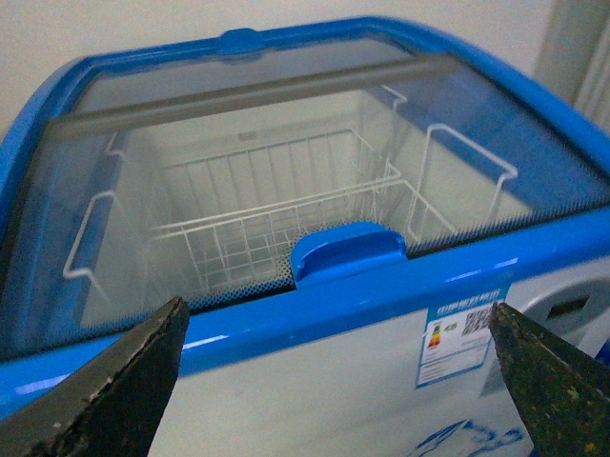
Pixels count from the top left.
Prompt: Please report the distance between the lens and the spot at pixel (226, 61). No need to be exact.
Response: About 55 centimeters.

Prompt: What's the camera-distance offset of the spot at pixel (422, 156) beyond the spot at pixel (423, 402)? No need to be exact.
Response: About 20 centimeters.

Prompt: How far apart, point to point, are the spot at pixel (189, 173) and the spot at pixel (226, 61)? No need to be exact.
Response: About 24 centimeters.

